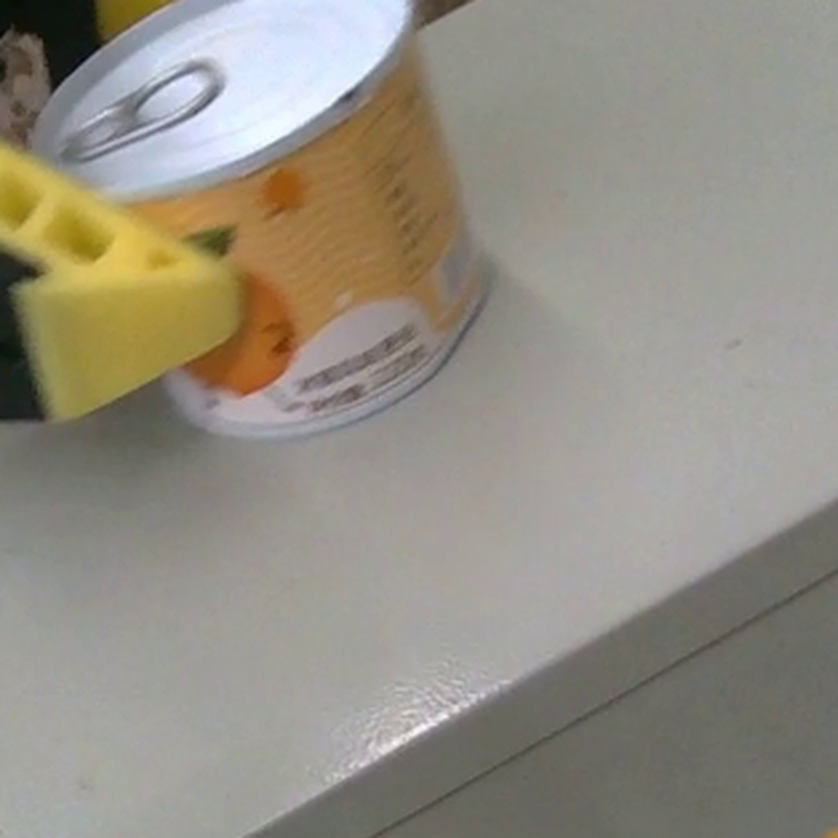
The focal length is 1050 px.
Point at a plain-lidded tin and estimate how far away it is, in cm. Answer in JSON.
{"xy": [257, 116], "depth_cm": 17.4}
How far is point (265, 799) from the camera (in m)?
0.16
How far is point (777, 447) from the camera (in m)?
0.17
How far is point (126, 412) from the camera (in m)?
0.24
